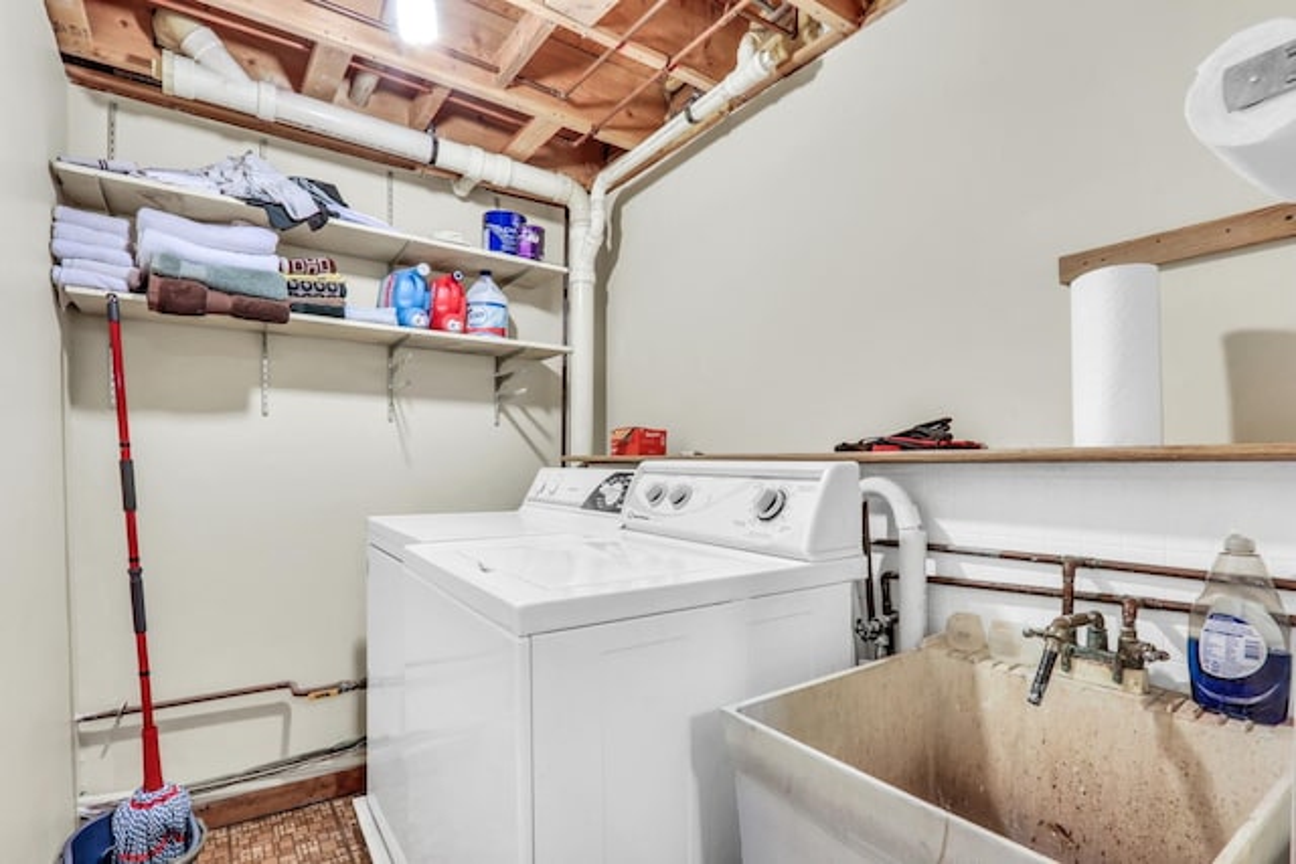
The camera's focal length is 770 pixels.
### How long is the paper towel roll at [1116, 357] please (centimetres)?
29.5 centimetres.

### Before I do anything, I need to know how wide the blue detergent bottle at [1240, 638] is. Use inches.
5.9 inches.

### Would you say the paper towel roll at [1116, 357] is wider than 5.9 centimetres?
Yep.

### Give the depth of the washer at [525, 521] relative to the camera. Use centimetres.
220.1 centimetres.

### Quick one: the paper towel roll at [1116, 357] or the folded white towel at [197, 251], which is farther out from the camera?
The folded white towel.

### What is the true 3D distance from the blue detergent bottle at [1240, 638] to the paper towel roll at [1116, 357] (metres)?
0.461 metres.

